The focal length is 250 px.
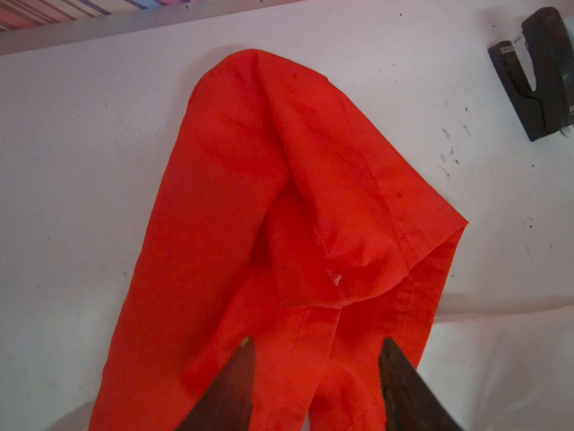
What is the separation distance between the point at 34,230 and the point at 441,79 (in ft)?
1.126

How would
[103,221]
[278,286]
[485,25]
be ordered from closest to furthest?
[278,286], [103,221], [485,25]

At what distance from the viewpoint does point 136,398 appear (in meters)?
0.137

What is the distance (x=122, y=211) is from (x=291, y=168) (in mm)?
121

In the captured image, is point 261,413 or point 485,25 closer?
point 261,413

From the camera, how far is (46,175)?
7.40 inches

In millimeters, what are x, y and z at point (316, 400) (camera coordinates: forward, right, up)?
(159, 20, -109)

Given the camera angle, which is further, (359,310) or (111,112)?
(111,112)

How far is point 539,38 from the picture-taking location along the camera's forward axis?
0.642 feet

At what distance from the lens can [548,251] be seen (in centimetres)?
20.3

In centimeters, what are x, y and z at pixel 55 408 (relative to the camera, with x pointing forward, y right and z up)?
(16.3, -13.2, -10.4)

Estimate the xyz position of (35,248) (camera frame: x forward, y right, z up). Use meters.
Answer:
(0.179, -0.159, -0.019)

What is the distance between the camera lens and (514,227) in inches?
8.06

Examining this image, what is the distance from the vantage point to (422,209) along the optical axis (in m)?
0.185

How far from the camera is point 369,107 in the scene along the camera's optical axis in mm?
216

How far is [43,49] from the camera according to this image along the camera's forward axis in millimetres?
204

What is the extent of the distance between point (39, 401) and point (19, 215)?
10.6 cm

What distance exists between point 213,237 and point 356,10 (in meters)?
0.243

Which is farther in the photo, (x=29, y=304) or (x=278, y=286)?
(x=29, y=304)

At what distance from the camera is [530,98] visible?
214mm

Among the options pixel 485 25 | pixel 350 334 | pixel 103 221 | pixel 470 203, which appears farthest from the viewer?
pixel 485 25

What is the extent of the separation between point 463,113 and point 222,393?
0.911ft

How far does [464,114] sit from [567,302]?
0.182 m
